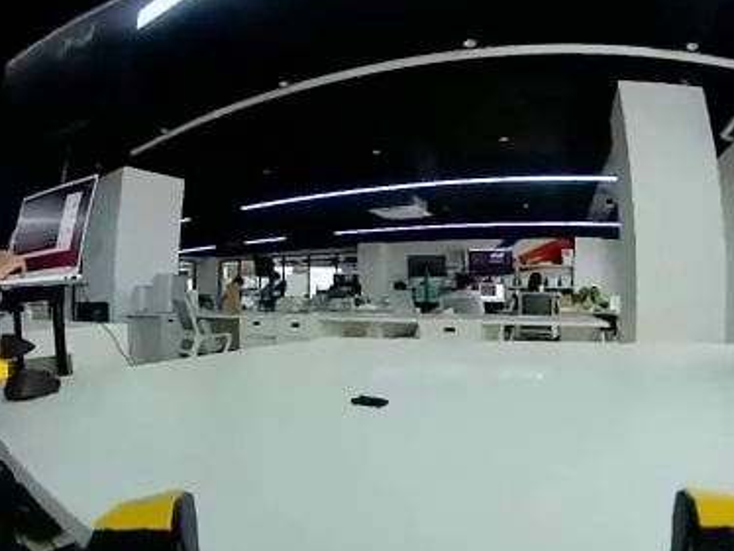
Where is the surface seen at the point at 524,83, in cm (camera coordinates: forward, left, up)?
(278.3, -115.7, 153.4)

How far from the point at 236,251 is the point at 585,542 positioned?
217.82 inches

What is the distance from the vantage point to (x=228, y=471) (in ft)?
0.862

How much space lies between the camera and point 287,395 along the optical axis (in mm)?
519

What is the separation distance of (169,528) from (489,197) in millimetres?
4980

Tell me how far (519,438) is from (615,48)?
9.155 ft

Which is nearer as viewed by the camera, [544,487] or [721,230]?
[544,487]

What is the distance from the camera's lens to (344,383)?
59.0cm

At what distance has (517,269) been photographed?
14.324 ft

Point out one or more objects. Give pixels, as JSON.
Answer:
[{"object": "laptop", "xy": [48, 234]}]

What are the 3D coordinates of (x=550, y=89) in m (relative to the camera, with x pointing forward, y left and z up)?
(2.765, -1.367, 1.512)

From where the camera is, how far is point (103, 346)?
6.140ft

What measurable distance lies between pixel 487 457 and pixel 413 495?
84 mm

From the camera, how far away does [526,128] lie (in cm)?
341.5

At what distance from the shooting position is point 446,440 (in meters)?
0.327

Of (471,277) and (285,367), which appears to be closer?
(285,367)

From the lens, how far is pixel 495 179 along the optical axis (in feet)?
14.322

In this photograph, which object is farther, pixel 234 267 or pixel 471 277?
pixel 234 267
